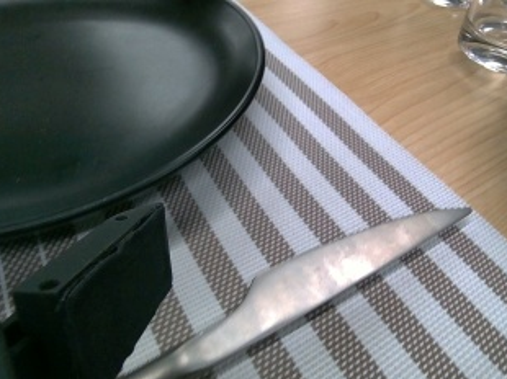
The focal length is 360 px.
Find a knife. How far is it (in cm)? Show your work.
Position in the image: (290, 289)
Endpoints: (272, 268), (300, 316)
Span in the image = √((300 - 272)² + (316 - 268)²) = 56 px
Physical span ≈ 2.0 cm
Depth = focal length × physical span / span in the image = 360 × 2.0 / 56 = 12.9 cm
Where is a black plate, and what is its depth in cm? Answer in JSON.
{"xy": [110, 84], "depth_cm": 18.6}
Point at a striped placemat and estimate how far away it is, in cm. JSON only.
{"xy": [305, 177], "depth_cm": 16.6}
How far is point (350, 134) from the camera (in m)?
0.189
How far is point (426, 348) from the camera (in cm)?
12.2
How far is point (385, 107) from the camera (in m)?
0.207
